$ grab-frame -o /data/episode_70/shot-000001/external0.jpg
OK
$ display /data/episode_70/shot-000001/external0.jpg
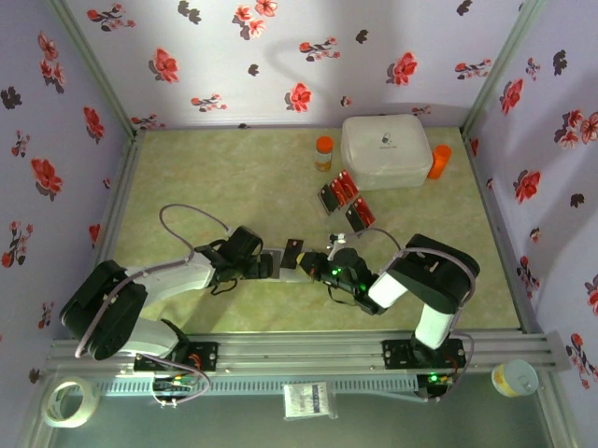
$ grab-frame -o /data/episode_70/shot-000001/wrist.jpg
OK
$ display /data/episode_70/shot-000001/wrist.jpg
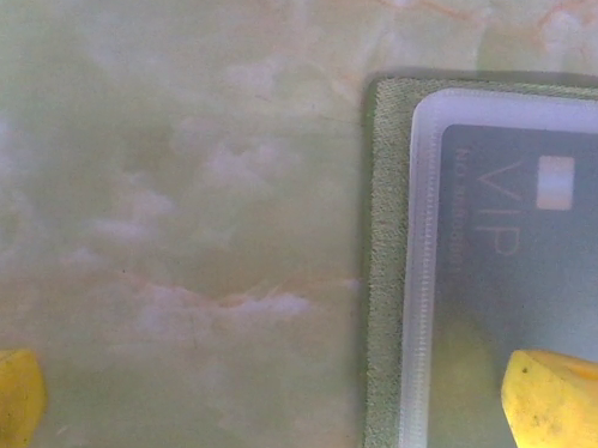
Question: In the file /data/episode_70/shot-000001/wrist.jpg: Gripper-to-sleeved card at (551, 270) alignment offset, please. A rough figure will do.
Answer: Right: 6 centimetres, up: 1 centimetre

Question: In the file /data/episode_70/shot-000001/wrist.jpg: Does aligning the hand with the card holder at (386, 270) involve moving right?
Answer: Yes

